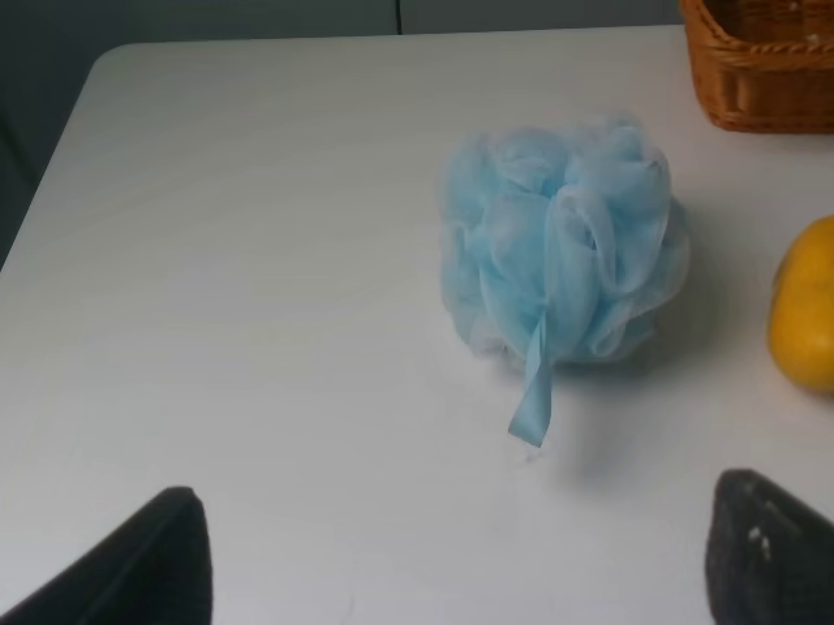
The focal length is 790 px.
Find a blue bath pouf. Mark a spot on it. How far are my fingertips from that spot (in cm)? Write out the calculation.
Where the fingertips would meet: pixel (445, 509), depth ≈ 12.4 cm
Blue bath pouf: pixel (562, 240), depth ≈ 38.1 cm
Ahead = object depth - fingertip depth = 38.1 - 12.4 = 25.7 cm
Right of the fingertips ≈ 6.3 cm
Down from the fingertips ≈ -6.7 cm
Straight-line distance = √(ahead² + right² + down²) = √(25.7² + 6.3² + (-6.7)²) = 27.3 cm
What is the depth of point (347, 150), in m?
0.575
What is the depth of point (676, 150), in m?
0.562
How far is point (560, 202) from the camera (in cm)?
38.6
